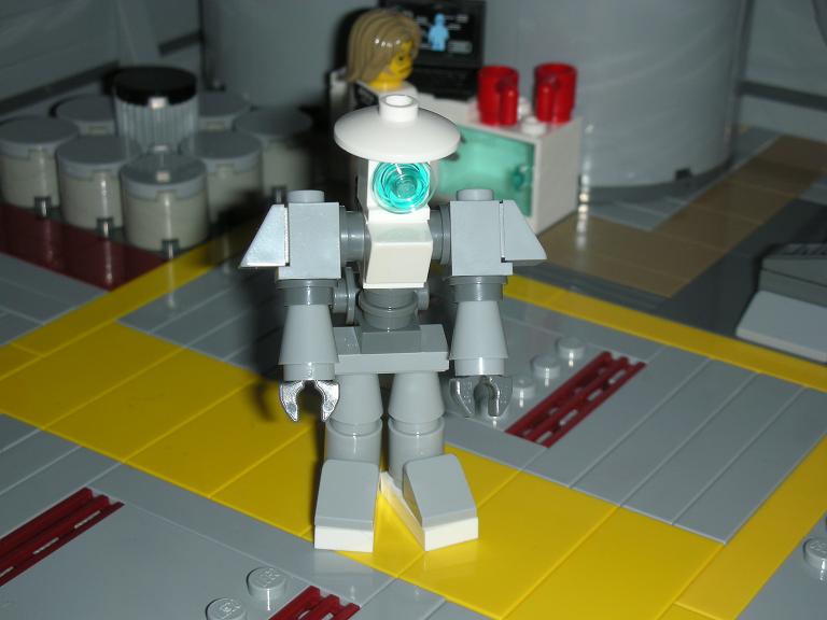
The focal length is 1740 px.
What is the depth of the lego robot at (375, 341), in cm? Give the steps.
Endpoints: (355, 110), (467, 541)
True span ≈ 5.9 cm
Span in the image = √((467 - 355)² + (541 - 110)²) = 445 px
Distance = focal length · true span / span in the image = 1740 · 5.9 / 445 = 23.1 cm
